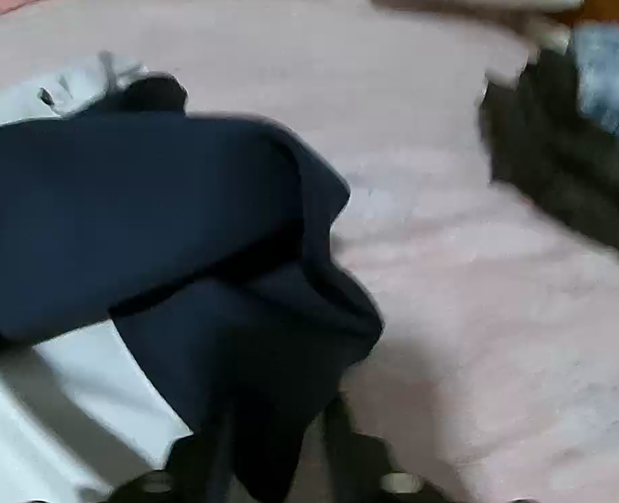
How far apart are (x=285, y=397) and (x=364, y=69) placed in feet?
1.213

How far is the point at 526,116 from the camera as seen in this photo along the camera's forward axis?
0.873 ft

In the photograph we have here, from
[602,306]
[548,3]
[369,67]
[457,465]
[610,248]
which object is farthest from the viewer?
[548,3]

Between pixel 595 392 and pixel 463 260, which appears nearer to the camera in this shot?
pixel 595 392

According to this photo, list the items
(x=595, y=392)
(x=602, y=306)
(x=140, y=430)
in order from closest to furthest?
(x=140, y=430), (x=595, y=392), (x=602, y=306)

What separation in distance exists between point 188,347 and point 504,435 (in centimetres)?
12.8

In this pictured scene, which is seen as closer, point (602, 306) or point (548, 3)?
point (602, 306)

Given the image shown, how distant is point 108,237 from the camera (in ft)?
0.446

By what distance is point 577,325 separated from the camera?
7.61 inches

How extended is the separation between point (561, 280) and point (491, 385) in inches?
3.97

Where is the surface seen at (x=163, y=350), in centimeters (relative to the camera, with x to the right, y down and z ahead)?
(-4.8, 3.3, 13.0)

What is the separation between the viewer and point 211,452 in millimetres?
81

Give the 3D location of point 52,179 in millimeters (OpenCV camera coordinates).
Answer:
(-100, -31, 140)

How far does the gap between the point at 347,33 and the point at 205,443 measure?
1.710ft

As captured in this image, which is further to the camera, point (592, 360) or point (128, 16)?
point (128, 16)

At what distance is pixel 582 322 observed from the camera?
0.195m

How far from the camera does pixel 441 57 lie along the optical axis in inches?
18.81

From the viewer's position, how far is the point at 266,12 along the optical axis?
1.697 ft

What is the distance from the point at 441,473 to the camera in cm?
13.2

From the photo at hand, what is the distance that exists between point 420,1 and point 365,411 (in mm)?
772

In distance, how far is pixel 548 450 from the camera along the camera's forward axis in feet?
0.458

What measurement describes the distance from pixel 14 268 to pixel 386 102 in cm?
31.4

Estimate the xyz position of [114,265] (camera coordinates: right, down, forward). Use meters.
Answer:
(-0.068, 0.004, 0.134)
